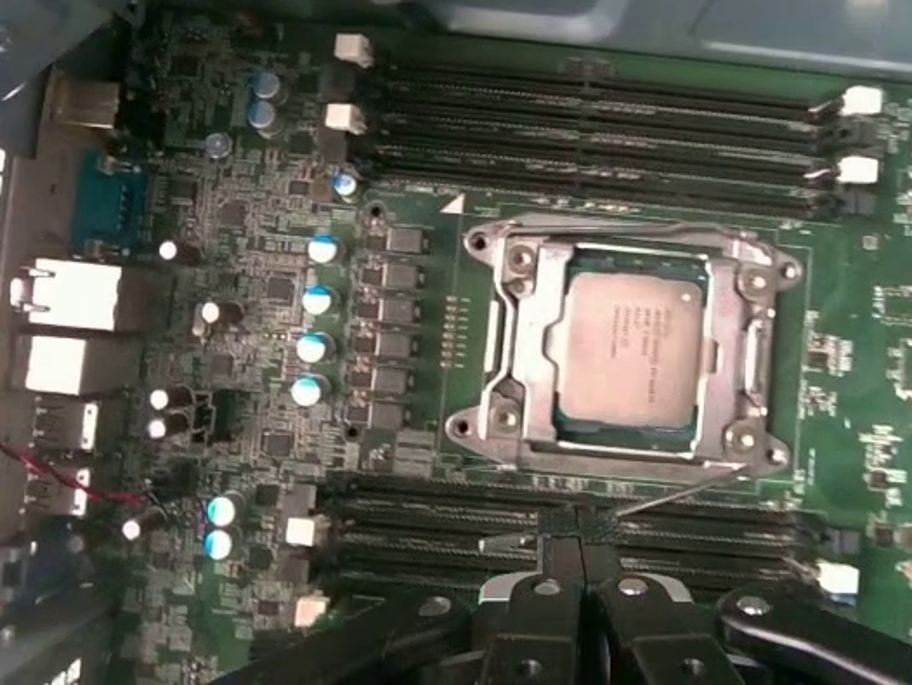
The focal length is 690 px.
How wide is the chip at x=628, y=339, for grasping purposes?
approximately 4.3cm

